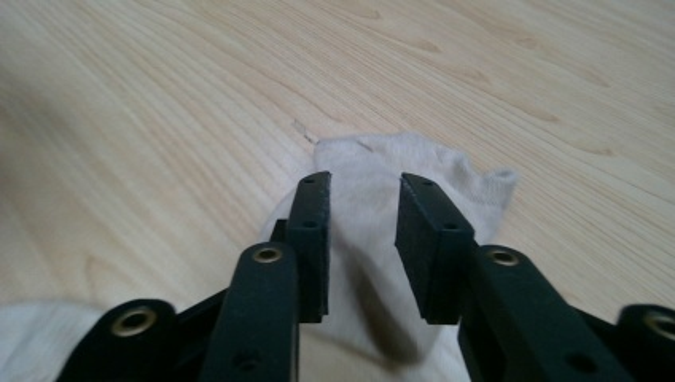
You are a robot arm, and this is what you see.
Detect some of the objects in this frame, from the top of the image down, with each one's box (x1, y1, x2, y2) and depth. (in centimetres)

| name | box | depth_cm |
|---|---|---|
| white cloth | [310, 132, 517, 368] | 13.1 |
| white cloth | [0, 301, 102, 382] | 11.8 |

